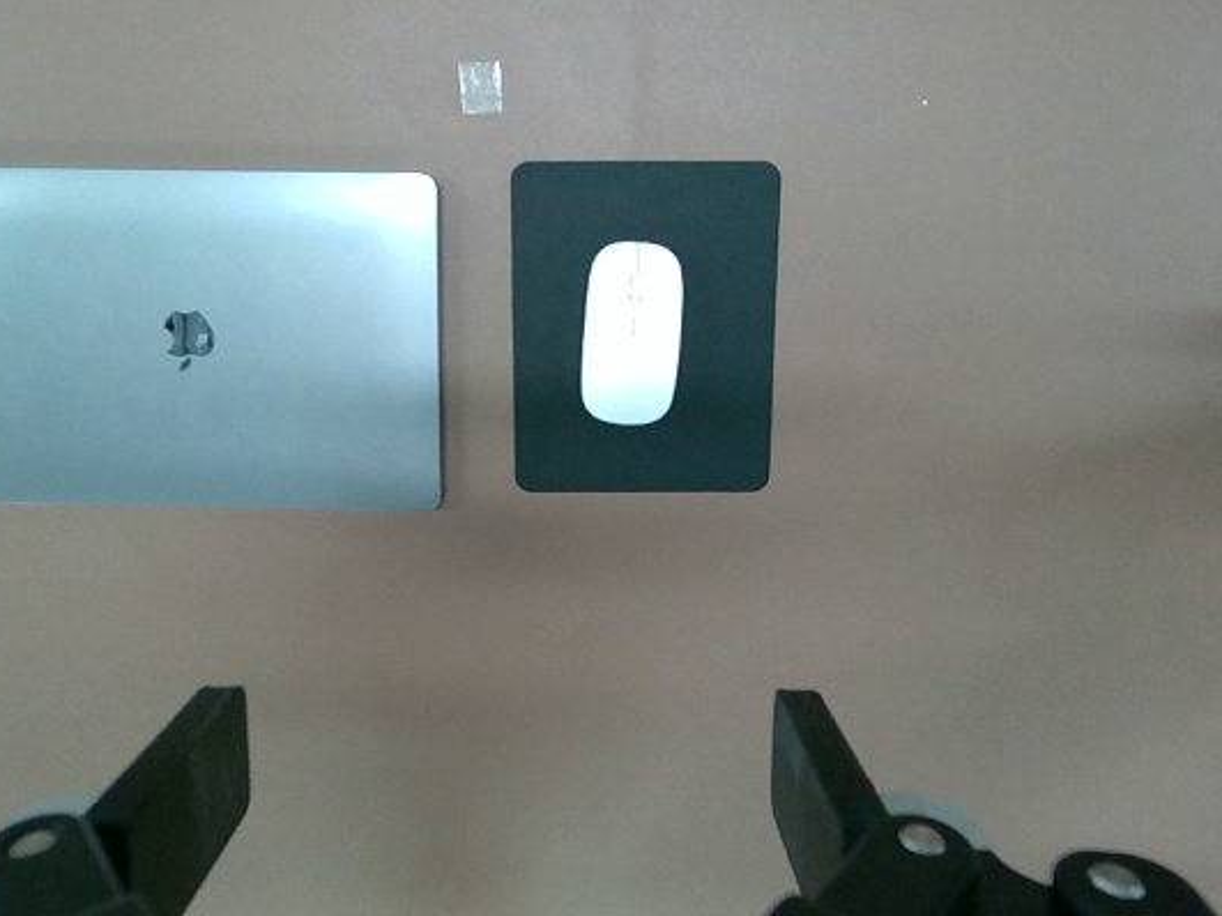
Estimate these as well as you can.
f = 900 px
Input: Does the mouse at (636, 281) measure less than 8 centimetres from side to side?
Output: yes
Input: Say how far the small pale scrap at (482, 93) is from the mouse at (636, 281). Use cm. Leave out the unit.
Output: 14.6
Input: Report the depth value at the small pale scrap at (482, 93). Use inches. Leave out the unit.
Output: 20.9
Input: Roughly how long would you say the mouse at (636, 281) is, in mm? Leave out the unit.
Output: 115
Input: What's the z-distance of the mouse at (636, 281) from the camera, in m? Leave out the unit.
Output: 0.549
